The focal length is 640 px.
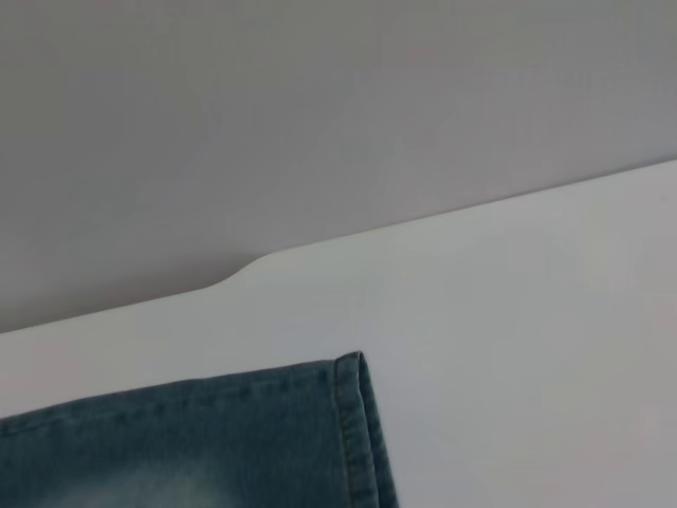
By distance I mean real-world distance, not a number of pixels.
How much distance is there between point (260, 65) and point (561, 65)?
19.7 cm

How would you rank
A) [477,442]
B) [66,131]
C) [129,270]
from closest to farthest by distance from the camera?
[477,442] → [66,131] → [129,270]

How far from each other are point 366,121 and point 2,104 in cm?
23.8

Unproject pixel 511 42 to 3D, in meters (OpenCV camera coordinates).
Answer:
(0.106, -0.136, 0.411)

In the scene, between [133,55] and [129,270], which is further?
[129,270]

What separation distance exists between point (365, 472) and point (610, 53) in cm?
30.8

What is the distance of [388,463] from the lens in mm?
370

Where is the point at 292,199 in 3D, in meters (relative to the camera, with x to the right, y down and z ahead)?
(-0.041, -0.043, 0.496)

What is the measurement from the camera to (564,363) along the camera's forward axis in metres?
0.39

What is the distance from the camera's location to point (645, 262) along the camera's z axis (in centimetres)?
42.2

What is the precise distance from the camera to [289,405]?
0.41 metres

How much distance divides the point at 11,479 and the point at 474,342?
328 mm

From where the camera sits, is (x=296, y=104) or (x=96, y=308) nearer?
(x=296, y=104)

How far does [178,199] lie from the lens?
489 mm

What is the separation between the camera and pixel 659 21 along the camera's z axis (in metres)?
0.41

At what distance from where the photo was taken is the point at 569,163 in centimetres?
49.0

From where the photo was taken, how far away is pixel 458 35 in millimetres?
404

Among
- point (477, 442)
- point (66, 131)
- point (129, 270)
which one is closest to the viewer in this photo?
point (477, 442)

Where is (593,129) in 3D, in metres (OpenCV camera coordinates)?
(0.180, -0.091, 0.467)

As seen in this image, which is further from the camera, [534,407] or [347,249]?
[347,249]

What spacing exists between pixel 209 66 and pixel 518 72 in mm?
202

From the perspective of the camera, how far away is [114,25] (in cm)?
38.5

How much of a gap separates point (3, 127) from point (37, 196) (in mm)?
62
